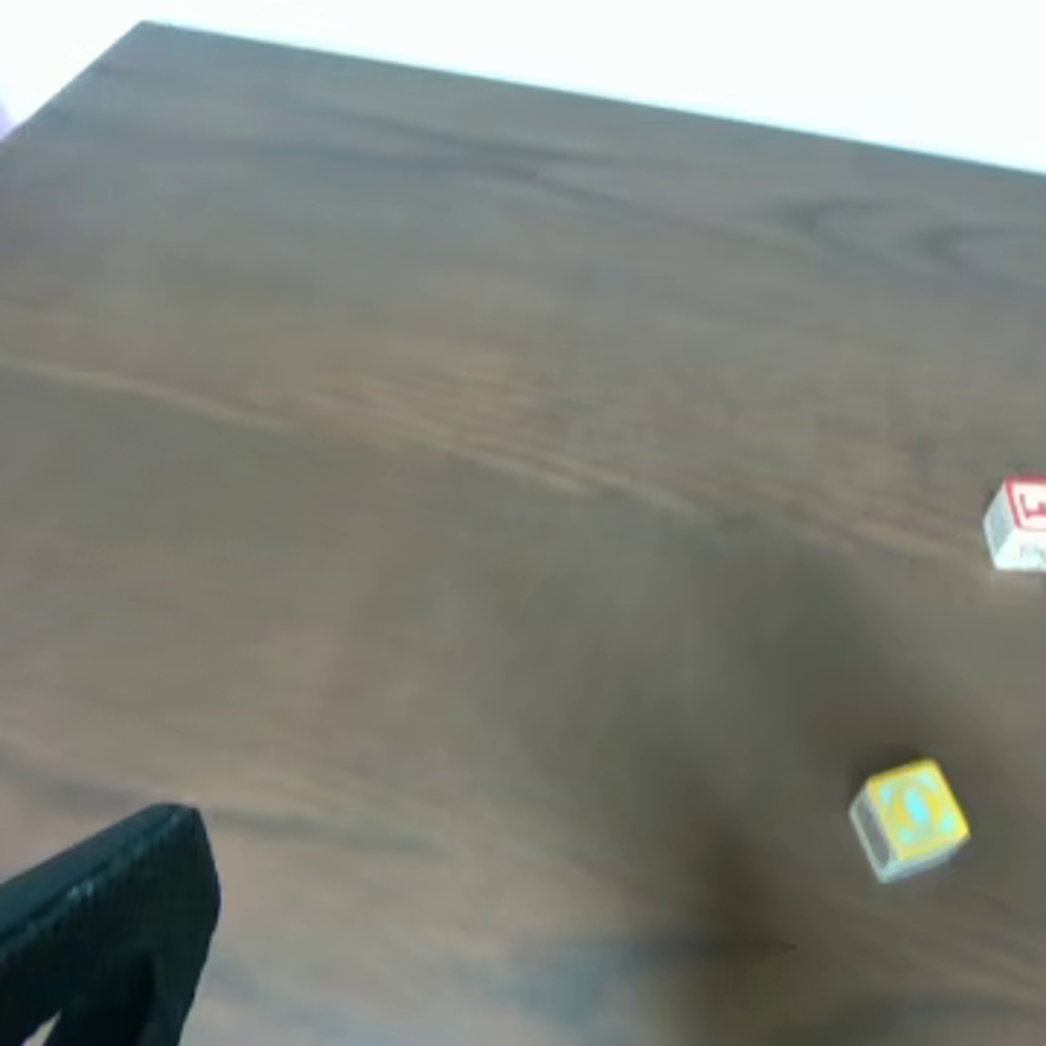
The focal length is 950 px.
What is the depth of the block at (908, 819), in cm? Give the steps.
Physical size ≈ 3.6 cm
Edge pixels: (887, 770), (929, 866)
Apparent size = √((929 − 887)² + (866 − 770)²) = 105 px
Depth = focal length × physical size / apparent size = 950 × 3.6 / 105 = 32.6 cm
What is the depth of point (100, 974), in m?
0.078
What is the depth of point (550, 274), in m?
0.555
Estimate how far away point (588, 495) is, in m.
0.462
